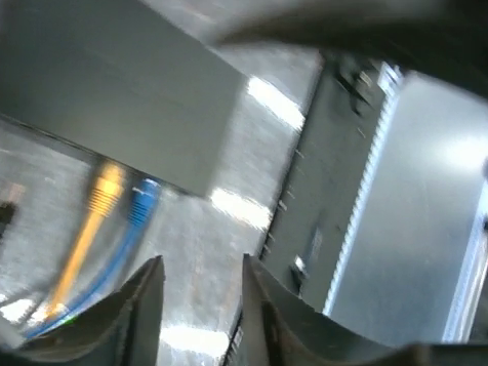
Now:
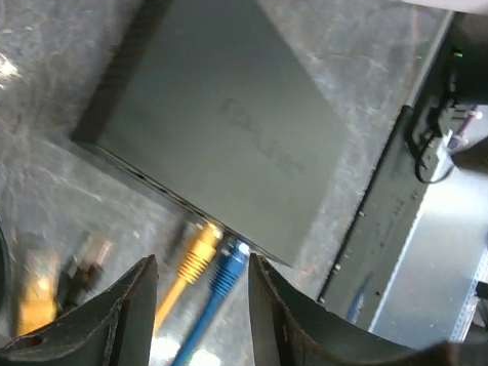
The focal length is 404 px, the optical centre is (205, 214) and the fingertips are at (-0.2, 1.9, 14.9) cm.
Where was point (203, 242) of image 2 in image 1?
[108, 180]
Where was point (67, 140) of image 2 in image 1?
out of view
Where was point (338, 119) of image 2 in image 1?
[230, 68]
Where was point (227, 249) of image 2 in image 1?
[136, 187]
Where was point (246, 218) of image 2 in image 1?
[148, 160]
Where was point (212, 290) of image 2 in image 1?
[130, 222]
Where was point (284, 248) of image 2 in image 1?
[193, 181]
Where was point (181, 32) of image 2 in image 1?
[38, 10]
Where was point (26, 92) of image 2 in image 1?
out of view
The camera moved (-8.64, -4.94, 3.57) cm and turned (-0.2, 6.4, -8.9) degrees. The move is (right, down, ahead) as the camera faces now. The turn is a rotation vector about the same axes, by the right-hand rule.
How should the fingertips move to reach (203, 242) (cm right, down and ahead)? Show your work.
Same point in image 1: (108, 180)
Lens distortion: small
Corrected for the turn = (108, 180) rotated by (0.2, -6.4, 8.9) degrees = (66, 159)
Parallax in x = 66 − 203 = -137 px
Pixels from centre = 66 − 205 = -139 px
Depth = (focal length × move right − pixels from centre × move ahead) / parallax = (404 × (-8.64) − (-139) × 3.57) / (-137) = (-3490.56 − (-496.23)) / (-137) = -2994.33 / (-137) = 21.9 cm
Right of the camera = (x − centre x) × depth / focal length = (203 − 205) × 21.9 / 404 = -0.1 cm
Down from the camera = (y − centre y) × depth / focal length = (242 − 214) × 21.9 / 404 = 1.5 cm
From the fingertips = (right, down, depth) − fingertips = (-0.1, 1.5, 21.9) − (-0.2, 1.9, 14.9) = (0.1, -0.4, 7.0) cm
Between the fingers? no
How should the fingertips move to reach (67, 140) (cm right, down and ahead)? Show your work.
Same point in image 1: out of view, so can't triangulate
Depth ≈ 16.7 cm
Right of the camera = (x − centre x) × depth / focal length = (67 − 205) × 16.7 / 404 = -5.7 cm
Down from the camera = (y − centre y) × depth / focal length = (140 − 214) × 16.7 / 404 = -3.1 cm
From the fingertips = (right, down, depth) − fingertips = (-5.7, -3.1, 16.7) − (-0.2, 1.9, 14.9) = (-5.5, -5.0, 1.8) cm
Between the fingers? no
